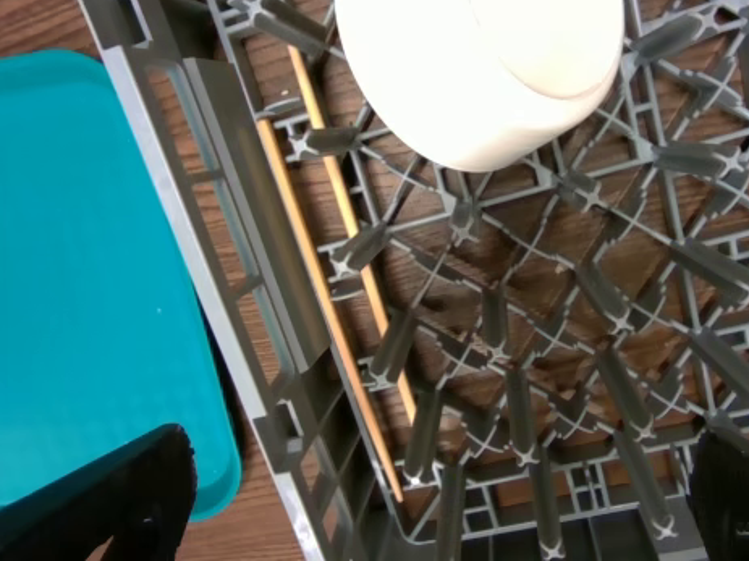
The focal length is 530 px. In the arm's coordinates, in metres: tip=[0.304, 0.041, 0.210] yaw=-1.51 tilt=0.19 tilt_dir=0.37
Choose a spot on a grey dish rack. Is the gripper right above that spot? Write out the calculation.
Grey dish rack: at (164, 25)
Where the gripper would land: (465, 238)
Error right in the image ≈ -0.132 m
Error up in the image ≈ 0.102 m
Image right, in the arm's axes = (cos(yaw), sin(yaw)) = (cos(-1.51), sin(-1.51)) = (0.061, -0.998)
Image up, in the arm's axes = (-sin(yaw), cos(yaw)) = (0.998, 0.061)
Move = error right × image right + error up × image up = -0.132 × (0.061, -0.998) + 0.102 × (0.998, 0.061) = (0.094, 0.138) m
New position = tip + move = (0.304, 0.041) + (0.094, 0.138) = (0.398, 0.179) m
Distance to move = √(0.094² + 0.138²) = 0.167 m
Lined up (within 0.02 m)? 0.167 ≥ 0.02, so no
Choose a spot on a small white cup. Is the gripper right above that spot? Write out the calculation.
Small white cup: at (484, 54)
Where the gripper would land: (465, 238)
Error right in the image ≈ 0.007 m
Error up in the image ≈ 0.083 m
Image right, in the arm's axes = (cos(yaw), sin(yaw)) = (cos(-1.51), sin(-1.51)) = (0.061, -0.998)
Image up, in the arm's axes = (-sin(yaw), cos(yaw)) = (0.998, 0.061)
Move = error right × image right + error up × image up = 0.007 × (0.061, -0.998) + 0.083 × (0.998, 0.061) = (0.083, -0.002) m
New position = tip + move = (0.304, 0.041) + (0.083, -0.002) = (0.387, 0.039) m
Distance to move = √(0.083² + (-0.002)²) = 0.083 m
Lined up (within 0.02 m)? 0.083 ≥ 0.02, so no
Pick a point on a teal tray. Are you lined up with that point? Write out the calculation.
Teal tray: at (70, 353)
Where the gripper would land: (465, 238)
Error right in the image ≈ -0.262 m
Error up in the image ≈ -0.086 m
Image right, in the arm's axes = (cos(yaw), sin(yaw)) = (cos(-1.51), sin(-1.51)) = (0.061, -0.998)
Image up, in the arm's axes = (-sin(yaw), cos(yaw)) = (0.998, 0.061)
Move = error right × image right + error up × image up = -0.262 × (0.061, -0.998) + (-0.086) × (0.998, 0.061) = (-0.102, 0.256) m
New position = tip + move = (0.304, 0.041) + (-0.102, 0.256) = (0.202, 0.297) m
Distance to move = √((-0.102)² + 0.256²) = 0.276 m
Lined up (within 0.02 m)? 0.276 ≥ 0.02, so no
